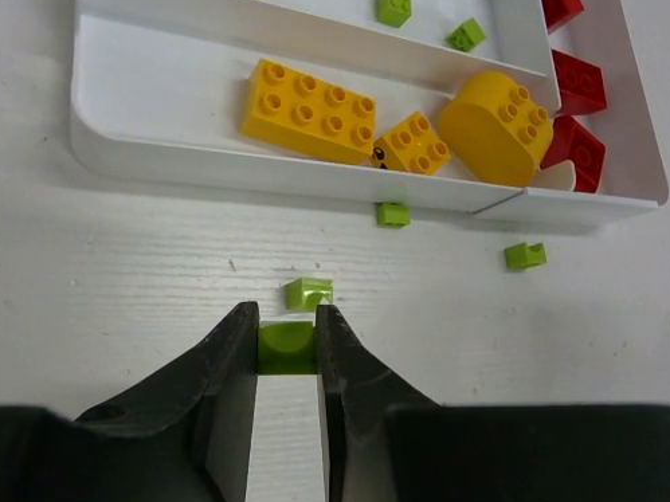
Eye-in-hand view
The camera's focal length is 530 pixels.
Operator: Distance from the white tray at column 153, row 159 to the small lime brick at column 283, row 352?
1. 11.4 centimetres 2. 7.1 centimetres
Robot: 1
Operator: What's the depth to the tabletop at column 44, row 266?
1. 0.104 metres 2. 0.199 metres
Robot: 2
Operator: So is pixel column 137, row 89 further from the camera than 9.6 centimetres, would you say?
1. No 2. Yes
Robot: 2
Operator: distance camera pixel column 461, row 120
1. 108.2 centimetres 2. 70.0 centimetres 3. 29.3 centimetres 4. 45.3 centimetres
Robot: 3
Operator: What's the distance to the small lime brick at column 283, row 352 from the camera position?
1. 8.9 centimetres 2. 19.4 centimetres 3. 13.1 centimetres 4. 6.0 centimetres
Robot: 3
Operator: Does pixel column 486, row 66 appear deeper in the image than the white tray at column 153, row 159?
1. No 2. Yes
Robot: 2
